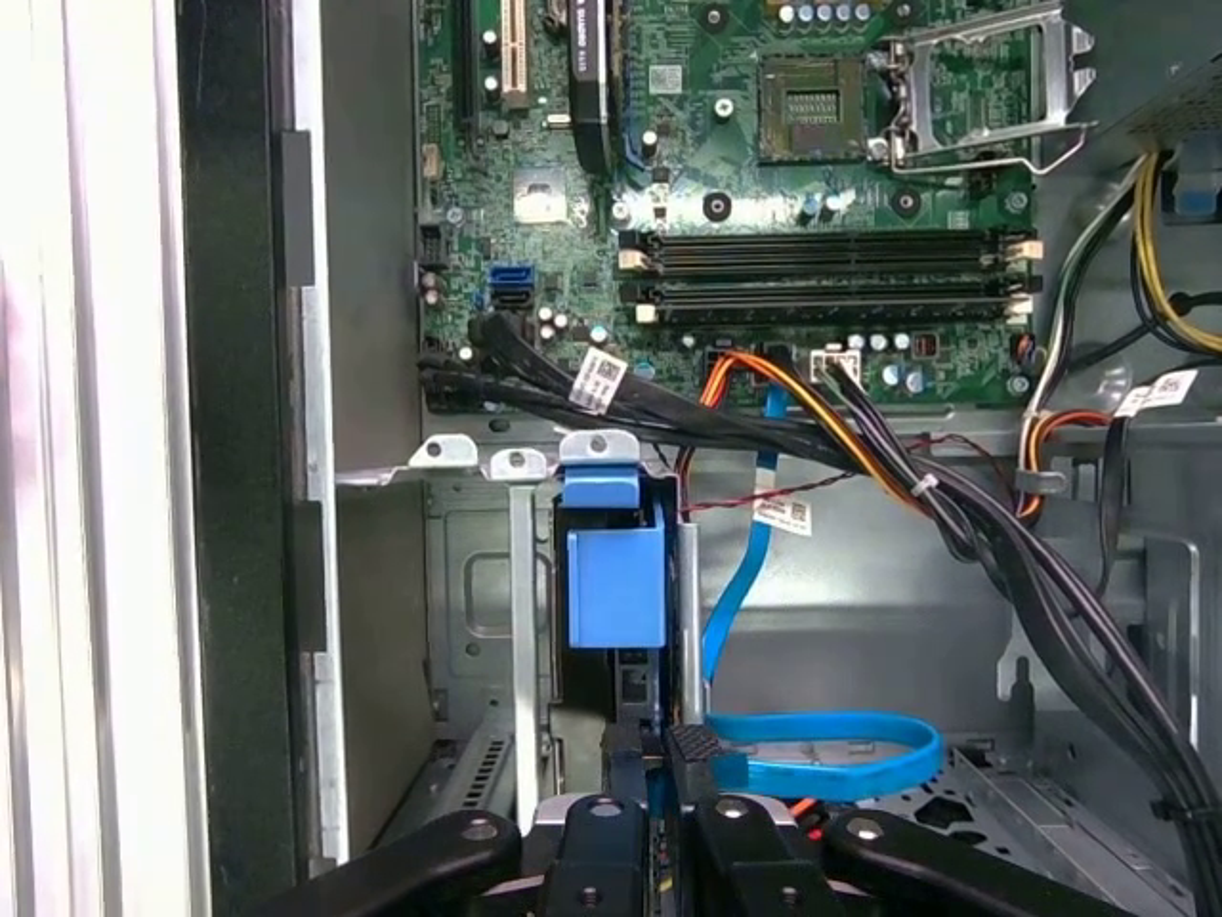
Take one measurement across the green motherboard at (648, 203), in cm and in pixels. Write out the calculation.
Physical span ≈ 24.5 cm
Endpoints: (419, 203), (1032, 203)
Apparent span = 1032 − 419 = 613 px
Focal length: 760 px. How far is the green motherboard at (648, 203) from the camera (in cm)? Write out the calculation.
Depth = focal length × physical span ÷ apparent span = 760 × 24.5 ÷ 613 = 30.4 cm
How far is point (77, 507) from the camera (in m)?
0.34
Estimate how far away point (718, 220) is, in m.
0.30
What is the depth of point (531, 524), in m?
0.17
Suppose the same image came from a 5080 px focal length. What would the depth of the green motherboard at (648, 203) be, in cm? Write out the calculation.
Depth = focal length × physical span ÷ apparent span = 5080 × 24.5 ÷ 613 = 203.0 cm
